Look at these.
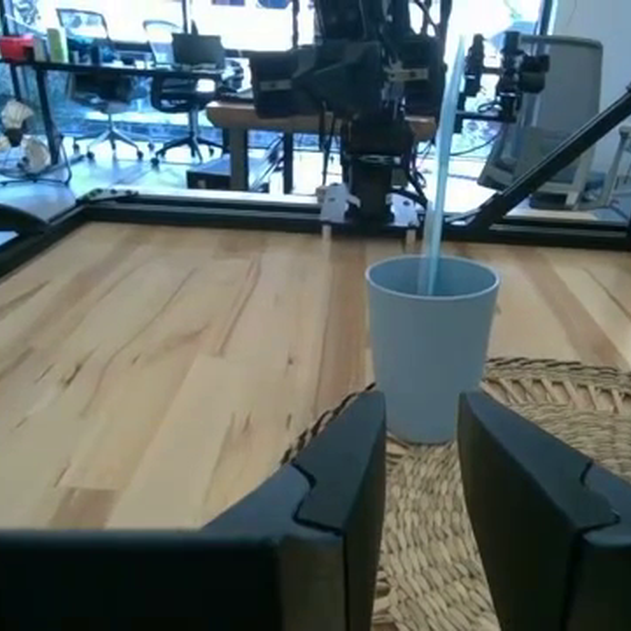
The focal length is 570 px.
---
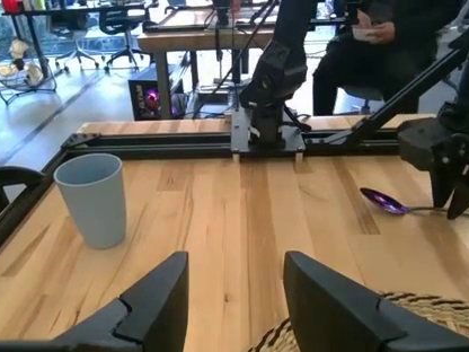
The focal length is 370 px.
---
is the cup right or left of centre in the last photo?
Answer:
left
